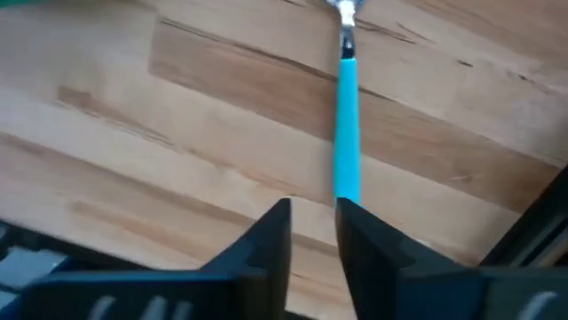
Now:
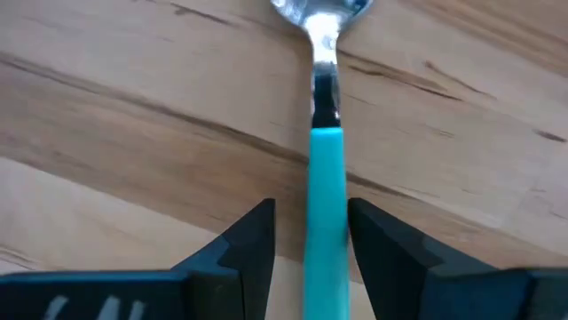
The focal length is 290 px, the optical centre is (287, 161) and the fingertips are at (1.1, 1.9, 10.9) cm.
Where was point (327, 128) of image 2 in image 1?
[347, 59]
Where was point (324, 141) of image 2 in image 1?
[345, 66]
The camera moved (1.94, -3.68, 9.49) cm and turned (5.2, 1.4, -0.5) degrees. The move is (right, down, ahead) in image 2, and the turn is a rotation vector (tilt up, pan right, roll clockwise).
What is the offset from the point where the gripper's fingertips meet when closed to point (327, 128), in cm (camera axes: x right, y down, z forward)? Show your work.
Match in image 1: (347, 59)
Lens distortion: small
Without the rotation = (347, 59) rotated by (-5.2, -1.4, 0.5) degrees = (339, 89)
Disparity in y = 89 - 128 = -39 px
Pixels from centre = 89 - 161 = -72 px
Depth = (focal length * move down - pixels from centre * move ahead) / disparity = (290 * (-3.68) - (-72) * 9.49) / (-39) = (-1067.2 - (-683.28)) / (-39) = -383.92 / (-39) = 9.8 cm
Right of the camera = (x - centre x) * depth / focal length = (327 - 287) * 9.8 / 290 = 1.4 cm
Down from the camera = (y - centre y) * depth / focal length = (128 - 161) * 9.8 / 290 = -1.1 cm
From the fingertips = (right, down, depth) - fingertips = (1.4, -1.1, 9.8) - (1.1, 1.9, 10.9) = (0.3, -3.0, -1.1) cm
If I closed now, would that point be between the fingertips? no
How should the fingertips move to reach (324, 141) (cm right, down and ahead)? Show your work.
Match in image 1: (345, 66)
Lens distortion: small
Without the rotation = (345, 66) rotated by (-5.2, -1.4, 0.5) degrees = (337, 95)
Disparity in y = 95 - 141 = -46 px
Pixels from centre = 95 - 161 = -66 px
Depth = (focal length * move down - pixels from centre * move ahead) / disparity = (290 * (-3.68) - (-66) * 9.49) / (-46) = (-1067.2 - (-626.34)) / (-46) = -440.86 / (-46) = 9.6 cm
Right of the camera = (x - centre x) * depth / focal length = (324 - 287) * 9.6 / 290 = 1.2 cm
Down from the camera = (y - centre y) * depth / focal length = (141 - 161) * 9.6 / 290 = -0.7 cm
From the fingertips = (right, down, depth) - fingertips = (1.2, -0.7, 9.6) - (1.1, 1.9, 10.9) = (0.1, -2.6, -1.3) cm
If I closed now, would that point be between the fingertips? no
